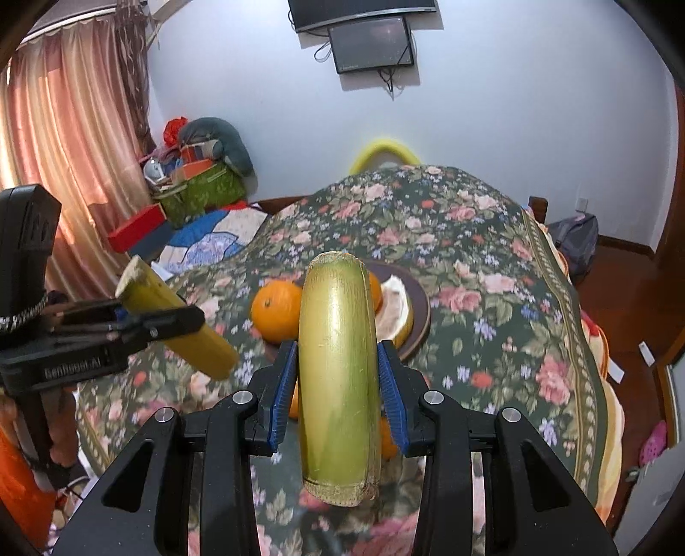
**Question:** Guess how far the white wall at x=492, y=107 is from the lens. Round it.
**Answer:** 94cm

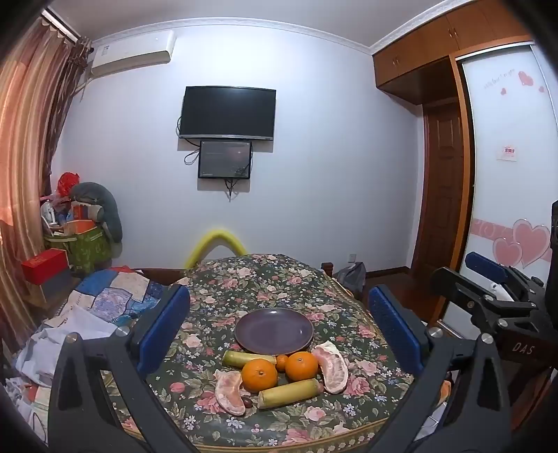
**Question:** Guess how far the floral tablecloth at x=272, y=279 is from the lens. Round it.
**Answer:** 84cm

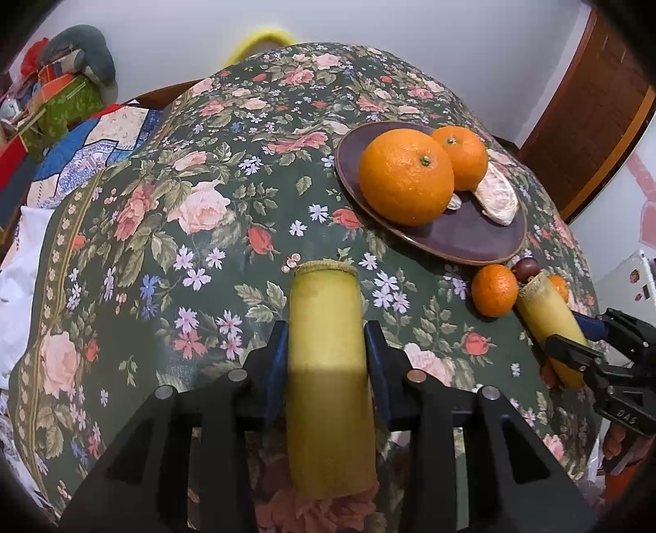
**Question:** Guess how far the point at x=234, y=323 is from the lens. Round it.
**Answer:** 12cm

